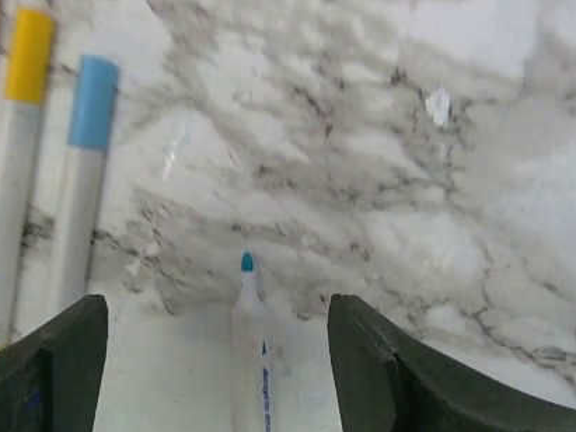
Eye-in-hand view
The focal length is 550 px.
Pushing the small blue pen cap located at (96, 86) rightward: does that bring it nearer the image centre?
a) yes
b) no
a
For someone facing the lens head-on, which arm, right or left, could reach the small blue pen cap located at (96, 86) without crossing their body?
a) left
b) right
b
